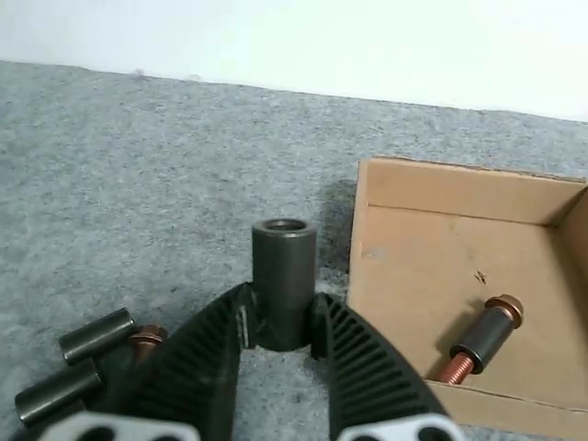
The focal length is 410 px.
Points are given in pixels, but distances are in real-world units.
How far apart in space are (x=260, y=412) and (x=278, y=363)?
26 mm

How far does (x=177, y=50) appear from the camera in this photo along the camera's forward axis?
1.440 ft

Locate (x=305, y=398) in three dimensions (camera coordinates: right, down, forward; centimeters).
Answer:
(0.0, 8.6, 20.2)

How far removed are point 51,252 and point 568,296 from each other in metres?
0.324

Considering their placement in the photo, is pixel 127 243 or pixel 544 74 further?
pixel 544 74

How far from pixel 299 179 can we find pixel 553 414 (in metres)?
0.225

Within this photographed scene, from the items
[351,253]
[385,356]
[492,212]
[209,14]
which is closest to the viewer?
[385,356]

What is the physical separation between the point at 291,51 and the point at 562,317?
0.334 meters

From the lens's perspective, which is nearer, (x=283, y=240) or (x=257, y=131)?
(x=283, y=240)

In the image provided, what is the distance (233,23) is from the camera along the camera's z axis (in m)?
0.412

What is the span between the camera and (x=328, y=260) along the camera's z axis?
0.885 ft

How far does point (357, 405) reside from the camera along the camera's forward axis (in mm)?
82

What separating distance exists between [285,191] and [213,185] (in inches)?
2.22

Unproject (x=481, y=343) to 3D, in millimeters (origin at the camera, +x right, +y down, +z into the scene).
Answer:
(90, 62, 210)

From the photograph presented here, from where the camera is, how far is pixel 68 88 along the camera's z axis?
0.430 m

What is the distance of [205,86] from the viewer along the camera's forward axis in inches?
17.58

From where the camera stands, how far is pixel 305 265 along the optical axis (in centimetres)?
12.1

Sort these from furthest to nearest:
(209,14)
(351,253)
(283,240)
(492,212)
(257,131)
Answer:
(209,14) > (257,131) > (492,212) > (351,253) > (283,240)

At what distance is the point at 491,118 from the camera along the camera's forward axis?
419mm

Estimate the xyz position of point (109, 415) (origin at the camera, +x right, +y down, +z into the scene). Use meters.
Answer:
(-0.033, 0.033, 0.071)

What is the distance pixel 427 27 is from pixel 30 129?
374mm

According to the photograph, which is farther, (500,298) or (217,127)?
(217,127)

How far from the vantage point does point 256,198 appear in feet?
1.026
